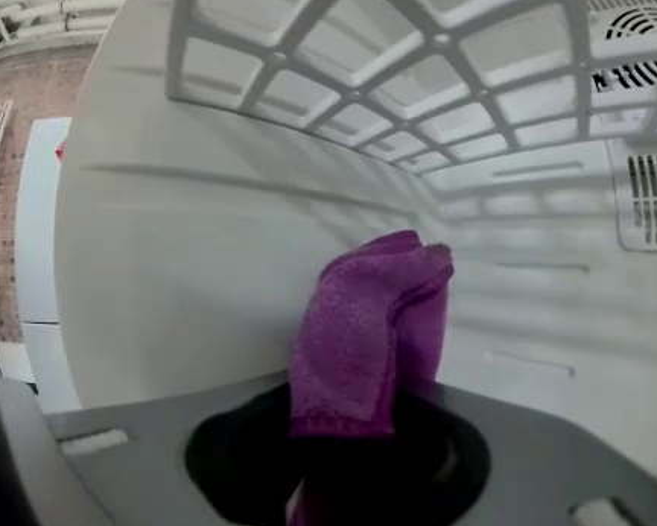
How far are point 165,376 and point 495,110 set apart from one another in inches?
6.28

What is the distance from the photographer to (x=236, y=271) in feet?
0.283

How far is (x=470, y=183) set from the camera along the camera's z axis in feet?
0.445

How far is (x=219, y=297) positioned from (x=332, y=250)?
55 millimetres

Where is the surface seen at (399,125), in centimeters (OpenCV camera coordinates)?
(3.0, -5.9, 8.7)

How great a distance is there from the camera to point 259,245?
91 millimetres

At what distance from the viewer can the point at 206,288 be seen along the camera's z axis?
80 millimetres

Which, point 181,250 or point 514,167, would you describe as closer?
point 181,250

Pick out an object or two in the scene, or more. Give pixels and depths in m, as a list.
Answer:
- purple cloth (364,323): 0.075 m

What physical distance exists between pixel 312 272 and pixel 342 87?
0.076 m

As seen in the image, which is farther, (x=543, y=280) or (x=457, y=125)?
(x=457, y=125)

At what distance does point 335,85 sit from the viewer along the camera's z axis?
2.55 inches

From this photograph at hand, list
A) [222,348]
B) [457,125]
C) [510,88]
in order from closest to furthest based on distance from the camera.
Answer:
1. [510,88]
2. [222,348]
3. [457,125]

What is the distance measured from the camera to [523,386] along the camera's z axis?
0.348 ft

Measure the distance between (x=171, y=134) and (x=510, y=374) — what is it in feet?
0.698

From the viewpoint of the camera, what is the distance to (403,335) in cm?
8.1

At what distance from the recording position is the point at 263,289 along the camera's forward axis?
0.304 feet

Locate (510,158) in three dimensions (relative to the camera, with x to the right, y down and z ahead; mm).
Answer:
(114, -66, 113)
